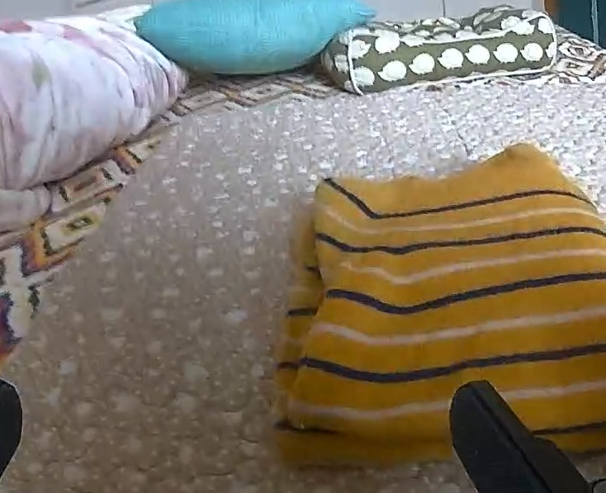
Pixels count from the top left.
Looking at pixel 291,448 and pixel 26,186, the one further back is pixel 26,186.
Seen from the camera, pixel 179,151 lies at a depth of 26.8 inches.
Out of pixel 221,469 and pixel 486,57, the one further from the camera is pixel 486,57.
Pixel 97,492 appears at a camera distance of 9.0 inches.
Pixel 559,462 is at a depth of 3.0 inches.
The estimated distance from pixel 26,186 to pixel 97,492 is 18.0 inches.
